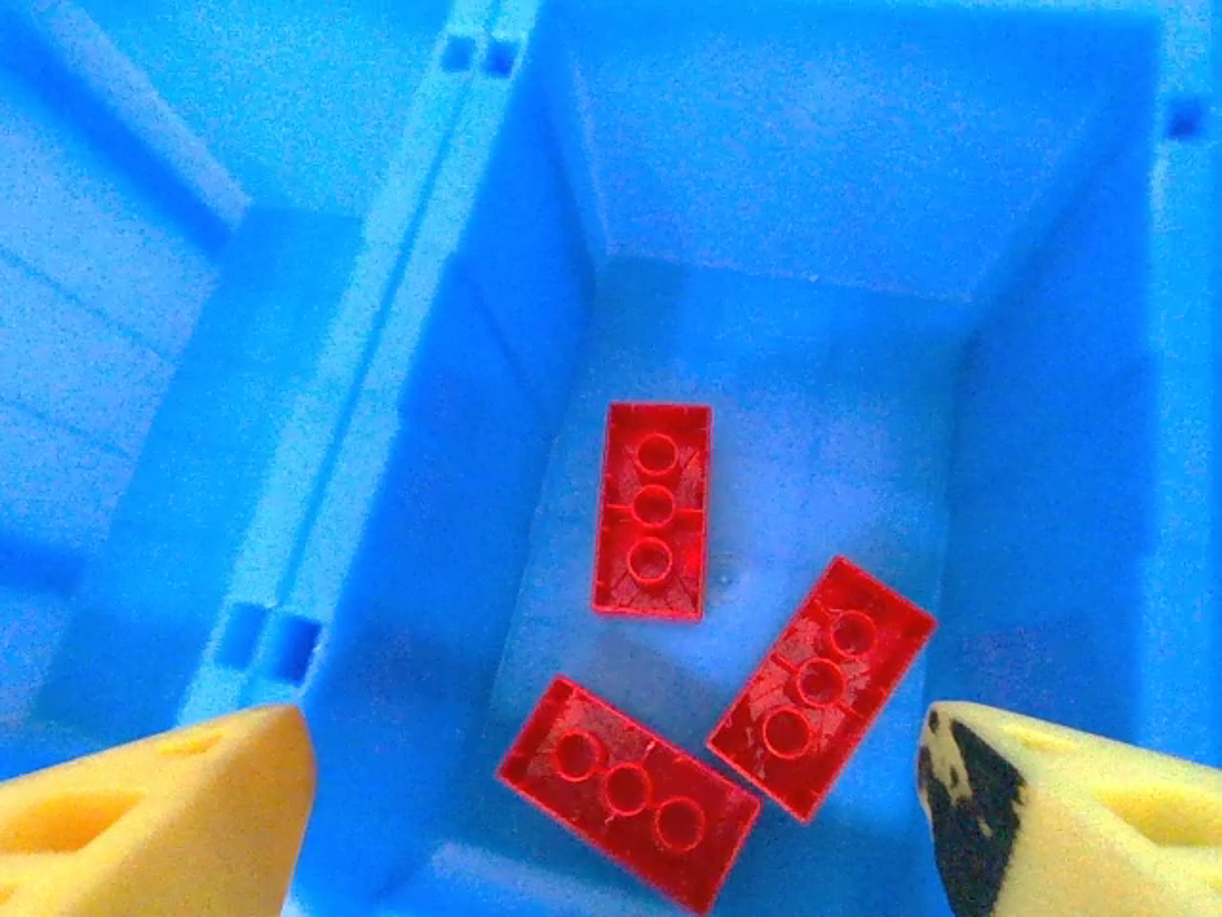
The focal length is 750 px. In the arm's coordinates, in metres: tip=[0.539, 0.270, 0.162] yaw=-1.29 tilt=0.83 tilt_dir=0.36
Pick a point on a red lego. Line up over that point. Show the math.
Red lego: at (621, 788)
Where the gripper would land: (650, 749)
Offset right in the image ≈ -0.008 m
Offset up in the image ≈ -0.009 m
Image right, in the arm's axes = (cos(yaw), sin(yaw)) = (cos(-1.29), sin(-1.29)) = (0.277, -0.961)
Image up, in the arm's axes = (-sin(yaw), cos(yaw)) = (0.961, 0.277)
Move = offset right × image right + offset up × image up = -0.008 × (0.277, -0.961) + (-0.009) × (0.961, 0.277) = (-0.011, 0.005) m
Target = tip + move = (0.539, 0.270) + (-0.011, 0.005) = (0.528, 0.275) m
Length of the move = √((-0.011)² + 0.005²) = 0.012 m
Lined up to begin with (within 0.02 m)? 0.012 < 0.02, so yes
